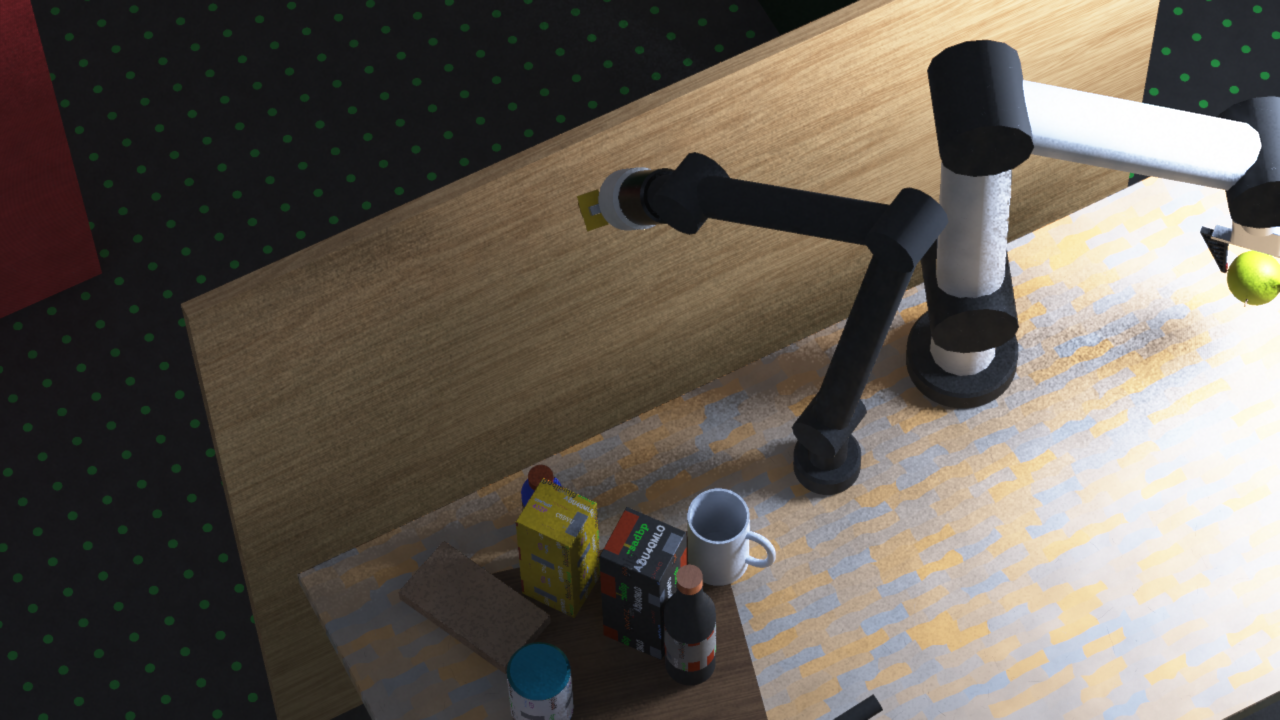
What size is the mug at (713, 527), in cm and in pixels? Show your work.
True size ≈ 10.9 cm
Endpoints: (695, 498), (742, 573)
Size in pixels = √((742 − 695)² + (573 − 498)²) = 89 px
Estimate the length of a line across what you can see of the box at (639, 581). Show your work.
True size ≈ 8.9 cm
Endpoints: (600, 572), (675, 591)
Size in pixels = √((675 − 600)² + (591 − 572)²) = 77 px
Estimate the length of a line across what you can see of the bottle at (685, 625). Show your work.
True size ≈ 5.9 cm
Endpoints: (664, 625), (715, 625)
Size in pixels = 715 − 664 = 51 px
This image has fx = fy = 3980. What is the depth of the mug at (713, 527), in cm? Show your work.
Distance from the camera = focal length × true size / size in pixels = 3980 × 10.9 / 89 = 487.4 cm
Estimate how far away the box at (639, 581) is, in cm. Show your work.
Distance from the camera = focal length × true size / size in pixels = 3980 × 8.9 / 77 = 460.0 cm
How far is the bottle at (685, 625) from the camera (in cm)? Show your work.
Distance from the camera = focal length × true size / size in pixels = 3980 × 5.9 / 51 = 460.4 cm
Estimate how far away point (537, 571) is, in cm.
468.8
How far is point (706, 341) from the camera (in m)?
5.302
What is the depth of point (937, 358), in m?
4.861
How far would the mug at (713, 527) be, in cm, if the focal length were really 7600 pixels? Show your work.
Distance from the camera = focal length × true size / size in pixels = 7600 × 10.9 / 89 = 930.8 cm
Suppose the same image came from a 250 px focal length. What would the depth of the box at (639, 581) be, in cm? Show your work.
Distance from the camera = focal length × true size / size in pixels = 250 × 8.9 / 77 = 28.9 cm
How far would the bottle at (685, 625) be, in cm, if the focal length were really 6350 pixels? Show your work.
Distance from the camera = focal length × true size / size in pixels = 6350 × 5.9 / 51 = 734.6 cm
